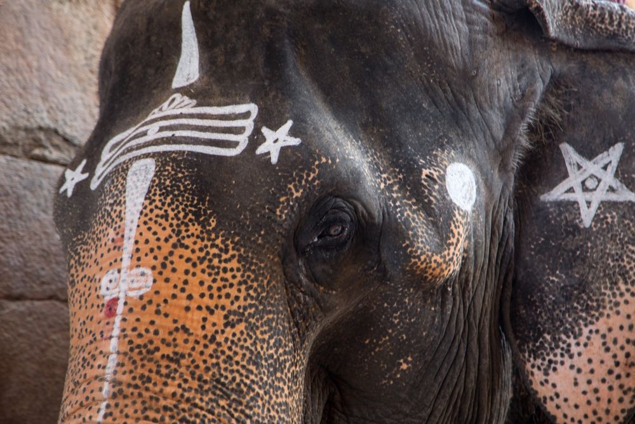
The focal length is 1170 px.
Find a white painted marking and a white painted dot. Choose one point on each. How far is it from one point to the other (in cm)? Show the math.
White painted marking: pixel (167, 133), depth ≈ 193.4 cm
White painted dot: pixel (461, 185), depth ≈ 212.2 cm
Offset across the image ≈ 51.7 cm
Depth offset = 212.2 - 193.4 = 18.8 cm
Distance = √(offset across the image² + depth offset²) = √(51.7² + 18.8²) = 55.0 cm
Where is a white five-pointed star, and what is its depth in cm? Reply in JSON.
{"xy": [280, 139], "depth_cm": 193.7}
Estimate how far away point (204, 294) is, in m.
1.813
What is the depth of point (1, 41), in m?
2.814
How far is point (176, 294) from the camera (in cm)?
180.3
